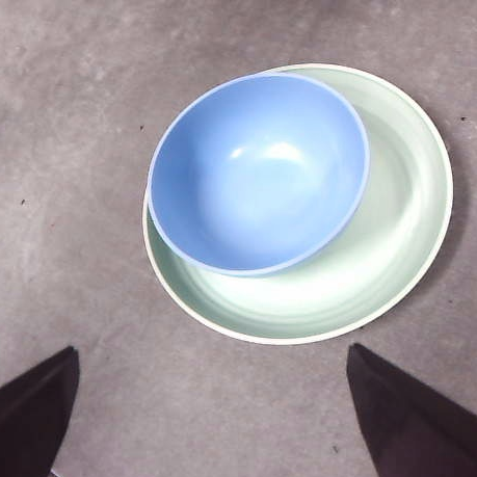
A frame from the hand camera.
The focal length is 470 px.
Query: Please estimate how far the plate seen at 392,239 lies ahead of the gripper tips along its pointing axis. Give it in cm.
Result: 17.2cm.
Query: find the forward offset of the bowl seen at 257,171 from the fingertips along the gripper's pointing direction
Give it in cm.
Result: 23.7cm.
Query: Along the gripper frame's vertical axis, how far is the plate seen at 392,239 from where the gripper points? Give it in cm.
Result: Down by 2.9cm.
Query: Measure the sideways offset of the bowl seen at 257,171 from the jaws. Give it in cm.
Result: Right by 3.2cm.
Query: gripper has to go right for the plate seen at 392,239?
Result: Yes.
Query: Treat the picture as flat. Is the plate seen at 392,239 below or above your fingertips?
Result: Above.
